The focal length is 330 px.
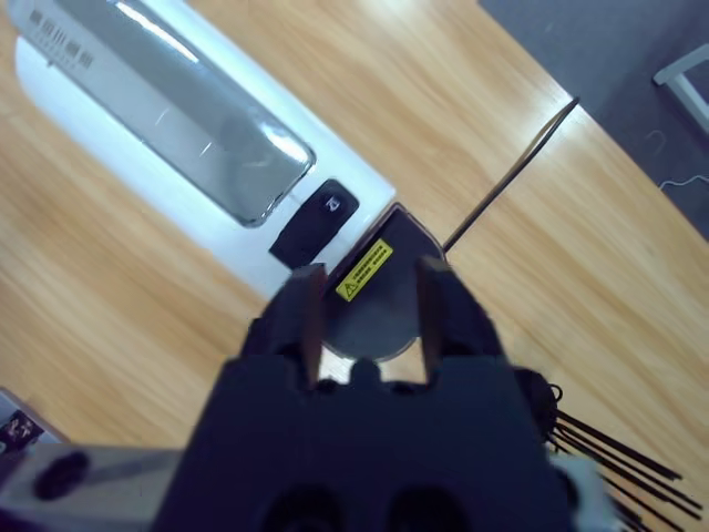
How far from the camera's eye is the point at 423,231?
220 mm

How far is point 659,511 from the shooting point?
1.433 ft

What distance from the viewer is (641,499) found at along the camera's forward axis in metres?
0.432

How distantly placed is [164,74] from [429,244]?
6.67 inches

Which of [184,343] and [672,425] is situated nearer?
[184,343]

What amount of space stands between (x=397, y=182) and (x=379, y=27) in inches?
7.30

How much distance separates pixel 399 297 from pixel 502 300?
239 mm

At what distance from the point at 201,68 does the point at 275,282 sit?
0.356 ft

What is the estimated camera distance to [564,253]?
1.366ft

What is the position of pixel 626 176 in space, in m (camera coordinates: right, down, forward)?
(0.345, -0.138, 0.427)

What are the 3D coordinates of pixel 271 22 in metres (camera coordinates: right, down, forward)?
(-0.104, -0.296, 0.372)

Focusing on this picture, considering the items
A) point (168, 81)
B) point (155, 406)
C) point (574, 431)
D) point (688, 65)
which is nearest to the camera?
point (168, 81)

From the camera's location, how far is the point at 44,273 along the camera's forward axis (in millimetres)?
340

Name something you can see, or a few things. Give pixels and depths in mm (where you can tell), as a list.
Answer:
- black wire capsule stand (619, 461)
- white coffee machine (167, 144): 153 mm

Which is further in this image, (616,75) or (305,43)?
(616,75)

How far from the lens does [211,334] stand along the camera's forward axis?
1.190 ft

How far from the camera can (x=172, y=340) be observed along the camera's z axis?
35.8cm

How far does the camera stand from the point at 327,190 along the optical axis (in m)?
0.160
